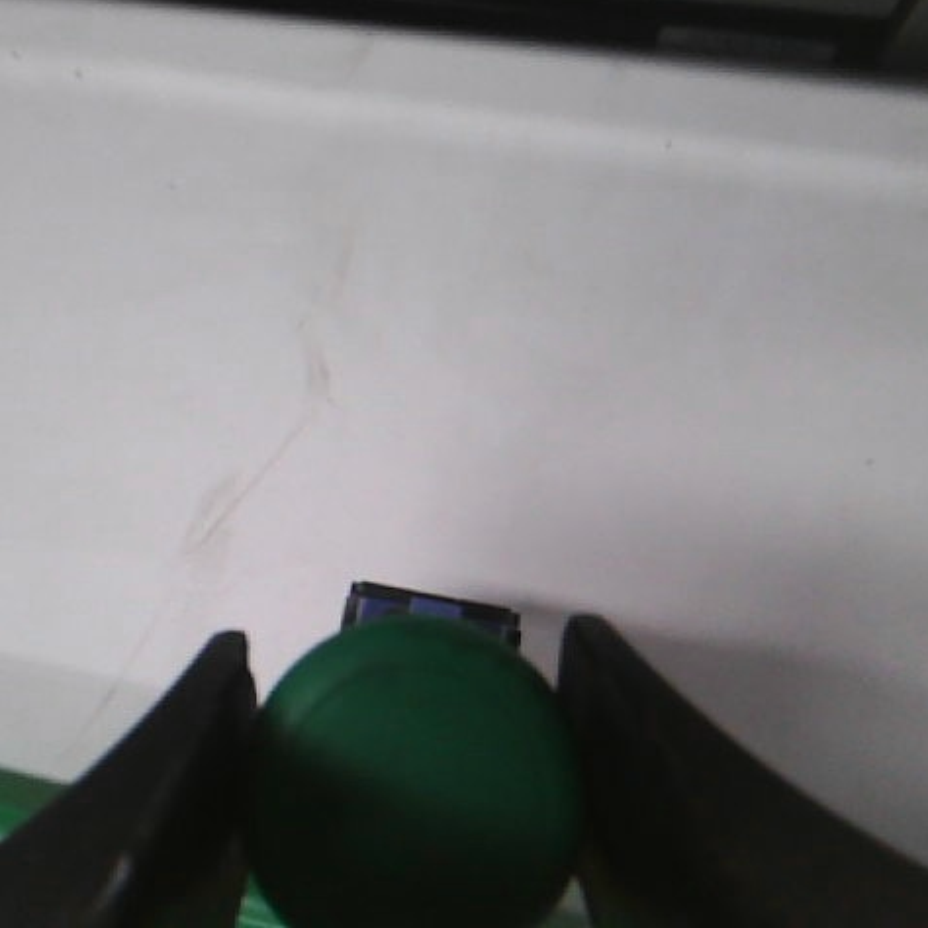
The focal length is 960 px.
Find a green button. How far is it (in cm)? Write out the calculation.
Location: (416, 799)
Endpoints: (253, 772), (576, 772)
Span in the image = 576 - 253 = 323 px
Real span ≈ 3.3 cm
Depth = focal length × real span / span in the image = 960 × 3.3 / 323 = 9.8 cm
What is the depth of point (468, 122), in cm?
23.3
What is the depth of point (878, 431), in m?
0.209
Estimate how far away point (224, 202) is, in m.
0.239
